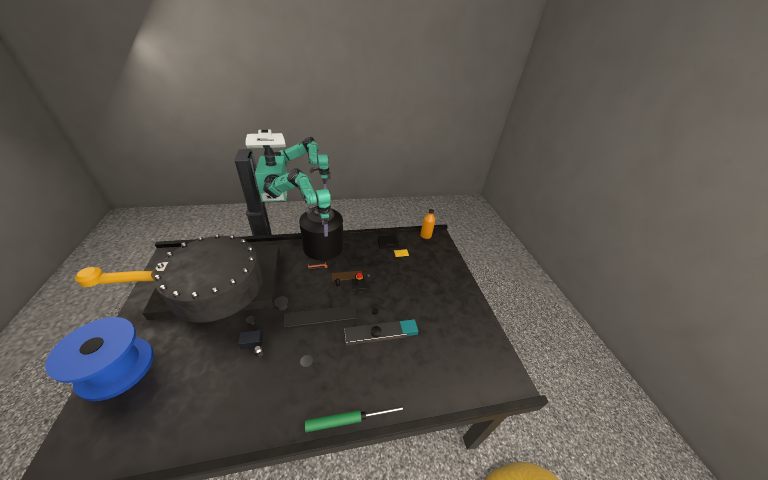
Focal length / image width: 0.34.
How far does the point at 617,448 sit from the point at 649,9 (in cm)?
289.6

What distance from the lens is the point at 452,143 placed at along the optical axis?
140.21 inches

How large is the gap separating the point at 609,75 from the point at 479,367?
2.44 meters

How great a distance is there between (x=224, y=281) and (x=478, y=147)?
3.34 m

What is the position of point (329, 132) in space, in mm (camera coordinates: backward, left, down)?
(-3190, 604, -1192)

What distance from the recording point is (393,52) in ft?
9.21

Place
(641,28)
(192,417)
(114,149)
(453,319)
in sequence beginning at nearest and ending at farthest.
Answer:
(192,417)
(453,319)
(641,28)
(114,149)

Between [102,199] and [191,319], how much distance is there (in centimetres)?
296.3

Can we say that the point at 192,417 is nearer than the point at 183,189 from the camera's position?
Yes

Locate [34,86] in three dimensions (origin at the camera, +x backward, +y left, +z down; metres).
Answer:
(-2.465, 2.996, -1.316)

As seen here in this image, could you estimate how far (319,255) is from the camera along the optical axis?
1762 millimetres

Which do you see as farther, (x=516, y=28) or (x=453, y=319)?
(x=516, y=28)

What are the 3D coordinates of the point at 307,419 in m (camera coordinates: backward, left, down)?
(-1.126, 0.299, 0.703)

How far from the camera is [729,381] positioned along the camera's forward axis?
1.66 metres

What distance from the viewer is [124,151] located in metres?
2.92

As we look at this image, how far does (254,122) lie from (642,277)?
11.996 ft

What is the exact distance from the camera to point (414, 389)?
1243 mm

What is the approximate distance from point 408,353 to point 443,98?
2.84m

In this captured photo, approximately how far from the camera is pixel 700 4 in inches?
66.05

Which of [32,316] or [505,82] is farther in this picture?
[505,82]

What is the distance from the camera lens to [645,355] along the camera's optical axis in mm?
2104

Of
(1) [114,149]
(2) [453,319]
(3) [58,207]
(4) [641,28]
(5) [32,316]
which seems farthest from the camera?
(1) [114,149]

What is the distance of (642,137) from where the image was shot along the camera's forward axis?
2.03 metres
